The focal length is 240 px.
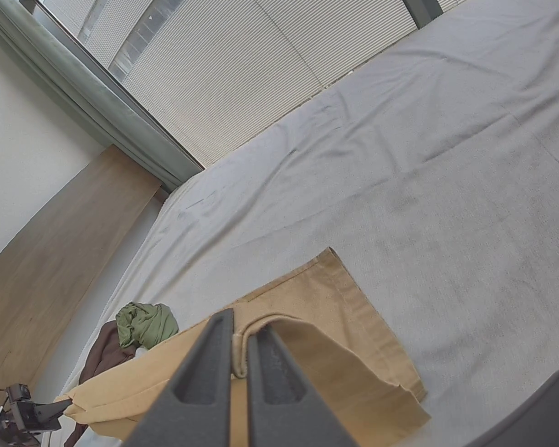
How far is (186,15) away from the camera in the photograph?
77.3 centimetres

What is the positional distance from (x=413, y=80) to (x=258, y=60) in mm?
717

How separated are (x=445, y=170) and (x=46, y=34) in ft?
5.642

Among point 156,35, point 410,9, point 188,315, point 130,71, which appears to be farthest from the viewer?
point 130,71

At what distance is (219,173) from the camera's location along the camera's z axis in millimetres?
974

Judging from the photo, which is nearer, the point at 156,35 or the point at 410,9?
the point at 410,9

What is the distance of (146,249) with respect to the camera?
2.853 feet

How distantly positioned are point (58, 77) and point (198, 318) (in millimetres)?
1414

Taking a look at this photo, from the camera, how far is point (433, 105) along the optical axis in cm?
42.8

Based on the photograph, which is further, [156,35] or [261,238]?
[156,35]

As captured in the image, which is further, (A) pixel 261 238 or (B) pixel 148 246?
(B) pixel 148 246

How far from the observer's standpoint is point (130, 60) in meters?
0.913

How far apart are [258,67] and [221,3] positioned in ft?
1.136

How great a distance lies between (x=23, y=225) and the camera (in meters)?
0.654

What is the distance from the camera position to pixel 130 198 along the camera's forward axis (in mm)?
1129

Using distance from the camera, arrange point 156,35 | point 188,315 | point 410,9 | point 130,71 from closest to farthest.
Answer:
point 188,315 → point 410,9 → point 156,35 → point 130,71

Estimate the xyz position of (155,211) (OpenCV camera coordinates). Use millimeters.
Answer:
(-734, -57, 1283)

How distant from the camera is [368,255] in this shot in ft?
1.119

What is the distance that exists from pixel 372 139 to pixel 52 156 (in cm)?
143.1

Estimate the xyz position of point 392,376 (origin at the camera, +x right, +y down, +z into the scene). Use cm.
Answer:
(11.2, 14.8, 20.4)

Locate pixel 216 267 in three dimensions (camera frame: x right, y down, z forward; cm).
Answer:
(-14.2, 10.3, 53.2)

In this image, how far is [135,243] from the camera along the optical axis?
102.7cm

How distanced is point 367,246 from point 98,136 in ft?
4.801
